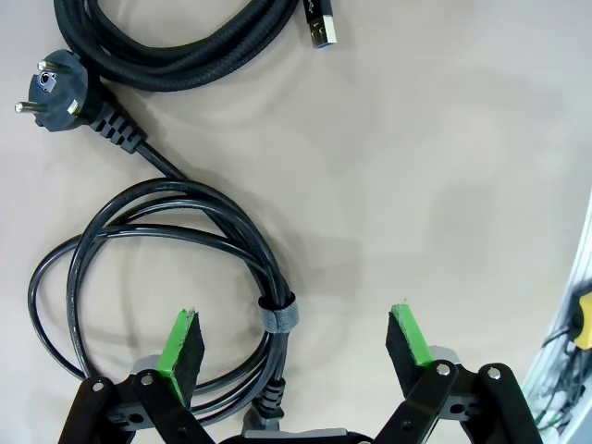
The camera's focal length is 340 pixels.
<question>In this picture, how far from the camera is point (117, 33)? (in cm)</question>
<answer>11.9 centimetres.</answer>
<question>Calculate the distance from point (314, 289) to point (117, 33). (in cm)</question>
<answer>16.1 centimetres.</answer>
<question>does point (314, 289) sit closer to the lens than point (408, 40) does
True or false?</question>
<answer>False.</answer>
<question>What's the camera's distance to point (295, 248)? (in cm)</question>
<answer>16.7 centimetres.</answer>
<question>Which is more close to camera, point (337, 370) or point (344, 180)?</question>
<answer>Point (344, 180).</answer>
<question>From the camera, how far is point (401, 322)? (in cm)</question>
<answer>12.3 centimetres.</answer>
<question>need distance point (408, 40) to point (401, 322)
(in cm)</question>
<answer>13.1 centimetres.</answer>
